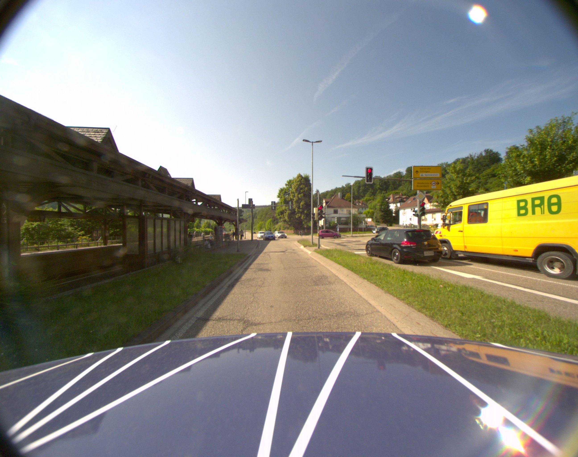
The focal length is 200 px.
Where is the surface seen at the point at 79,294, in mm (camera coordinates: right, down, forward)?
(-6772, 2033, 6520)

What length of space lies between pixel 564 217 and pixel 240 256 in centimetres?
1223

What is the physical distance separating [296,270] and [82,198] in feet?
24.8

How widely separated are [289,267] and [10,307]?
7342 millimetres

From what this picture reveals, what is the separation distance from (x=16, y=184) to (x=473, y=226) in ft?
44.2

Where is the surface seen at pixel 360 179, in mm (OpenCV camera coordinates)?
(5777, -4220, 16616)

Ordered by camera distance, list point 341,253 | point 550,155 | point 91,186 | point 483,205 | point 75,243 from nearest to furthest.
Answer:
point 91,186
point 483,205
point 341,253
point 550,155
point 75,243

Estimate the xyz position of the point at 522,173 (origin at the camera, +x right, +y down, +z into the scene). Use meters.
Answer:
(15.34, -3.75, 13.38)

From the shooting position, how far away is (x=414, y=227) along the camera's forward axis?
60.8m

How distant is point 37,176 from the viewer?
418 cm

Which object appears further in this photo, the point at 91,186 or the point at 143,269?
the point at 143,269

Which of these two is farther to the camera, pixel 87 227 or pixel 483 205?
pixel 87 227

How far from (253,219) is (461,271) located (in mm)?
26951

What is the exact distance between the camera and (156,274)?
7.08 meters

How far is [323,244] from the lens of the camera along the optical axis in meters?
21.9

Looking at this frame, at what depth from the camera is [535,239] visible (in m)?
5.93

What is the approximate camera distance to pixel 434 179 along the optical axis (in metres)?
16.1

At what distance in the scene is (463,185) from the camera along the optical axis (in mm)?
24404

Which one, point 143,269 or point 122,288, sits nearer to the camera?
point 122,288

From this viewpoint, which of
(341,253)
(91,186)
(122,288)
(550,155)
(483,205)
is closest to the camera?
(91,186)

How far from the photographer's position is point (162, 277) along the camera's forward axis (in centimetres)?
718

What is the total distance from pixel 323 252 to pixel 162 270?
8095 mm

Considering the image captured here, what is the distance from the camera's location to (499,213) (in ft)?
22.8
